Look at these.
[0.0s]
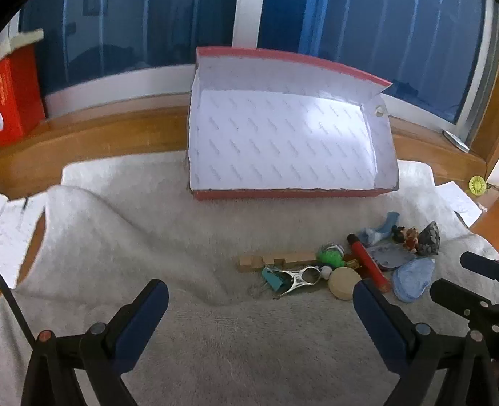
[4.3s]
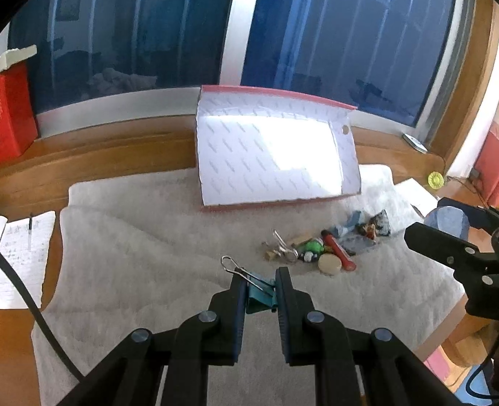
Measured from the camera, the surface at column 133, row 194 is 32.9 cm away.
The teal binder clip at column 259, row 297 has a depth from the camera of 10.4 cm.
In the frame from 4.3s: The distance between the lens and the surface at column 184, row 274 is 24.5 cm.
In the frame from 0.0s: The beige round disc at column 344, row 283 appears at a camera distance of 18.0 cm.
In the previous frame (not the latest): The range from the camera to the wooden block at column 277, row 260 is 21.4 cm.
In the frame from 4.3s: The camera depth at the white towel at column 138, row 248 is 25.7 cm.
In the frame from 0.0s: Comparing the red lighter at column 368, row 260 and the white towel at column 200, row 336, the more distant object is the red lighter.
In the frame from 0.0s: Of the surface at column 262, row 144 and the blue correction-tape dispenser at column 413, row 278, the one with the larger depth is the surface at column 262, row 144.
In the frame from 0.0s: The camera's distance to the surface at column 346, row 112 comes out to 33.0 cm.
